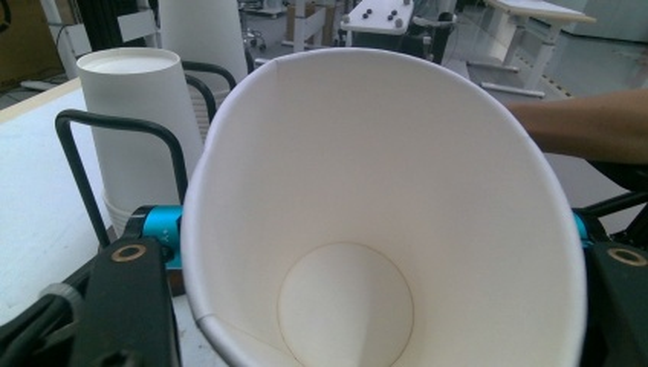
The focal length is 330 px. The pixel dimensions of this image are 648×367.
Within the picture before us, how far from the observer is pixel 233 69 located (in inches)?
10.66

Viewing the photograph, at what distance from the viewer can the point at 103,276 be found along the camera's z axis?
0.061 meters

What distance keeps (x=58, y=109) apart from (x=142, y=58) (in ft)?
1.207

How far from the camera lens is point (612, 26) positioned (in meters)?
3.988

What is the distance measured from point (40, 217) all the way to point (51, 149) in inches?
5.00

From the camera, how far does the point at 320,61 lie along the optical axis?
0.096 meters

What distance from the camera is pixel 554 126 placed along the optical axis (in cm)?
34.6

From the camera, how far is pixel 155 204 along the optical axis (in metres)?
0.212

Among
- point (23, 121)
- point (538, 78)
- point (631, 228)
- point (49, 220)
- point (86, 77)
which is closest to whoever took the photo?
point (86, 77)

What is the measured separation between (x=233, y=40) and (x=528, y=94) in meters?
3.098

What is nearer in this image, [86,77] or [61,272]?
[86,77]

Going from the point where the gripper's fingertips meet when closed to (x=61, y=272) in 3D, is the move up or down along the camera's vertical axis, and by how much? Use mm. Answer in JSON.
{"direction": "down", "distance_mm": 59}

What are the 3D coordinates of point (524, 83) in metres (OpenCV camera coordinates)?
(1.850, -0.924, 3.036)

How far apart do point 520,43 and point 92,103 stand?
4.059 meters

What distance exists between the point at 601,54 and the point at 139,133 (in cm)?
533.1

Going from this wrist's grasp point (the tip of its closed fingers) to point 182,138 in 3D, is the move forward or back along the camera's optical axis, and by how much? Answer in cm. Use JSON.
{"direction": "forward", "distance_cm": 9.5}

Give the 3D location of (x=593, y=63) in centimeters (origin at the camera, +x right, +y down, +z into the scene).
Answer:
(292.6, -130.5, 357.3)

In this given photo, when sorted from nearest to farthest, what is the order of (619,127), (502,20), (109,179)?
(109,179), (619,127), (502,20)

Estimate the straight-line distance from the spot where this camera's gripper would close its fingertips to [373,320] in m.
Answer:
0.042

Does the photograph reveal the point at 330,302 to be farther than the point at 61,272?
No

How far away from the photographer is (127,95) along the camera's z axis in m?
0.177

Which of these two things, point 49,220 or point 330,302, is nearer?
point 330,302

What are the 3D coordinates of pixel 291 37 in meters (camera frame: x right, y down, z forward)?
(-0.311, -1.372, 3.107)

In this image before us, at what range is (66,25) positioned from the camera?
1.802 meters

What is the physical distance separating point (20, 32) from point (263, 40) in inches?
68.35

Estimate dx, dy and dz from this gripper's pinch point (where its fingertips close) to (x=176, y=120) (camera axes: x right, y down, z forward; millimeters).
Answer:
(-99, -46, 87)

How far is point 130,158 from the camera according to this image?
196 millimetres
